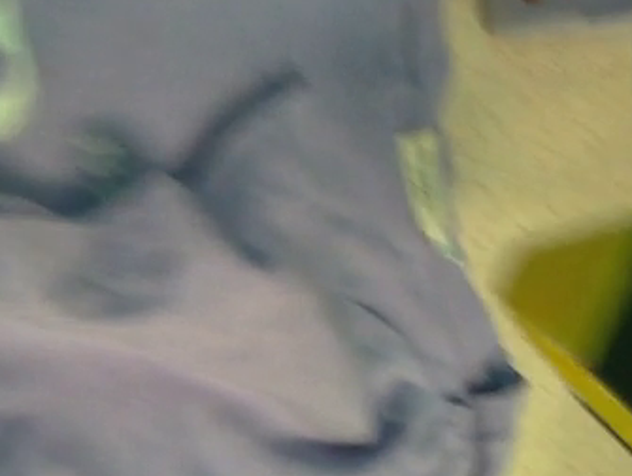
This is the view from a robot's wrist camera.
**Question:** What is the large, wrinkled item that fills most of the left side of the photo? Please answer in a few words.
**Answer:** A piece of fabric, possibly a garment.

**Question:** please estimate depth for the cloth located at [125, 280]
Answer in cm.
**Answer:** The cloth located at [125, 280] sits about 19.9 centimeters away.

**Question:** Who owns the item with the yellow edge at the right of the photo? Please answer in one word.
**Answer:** Unknown

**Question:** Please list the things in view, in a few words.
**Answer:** Greyish-purple cloth, pale yellow surface, yellow-and-dark object.

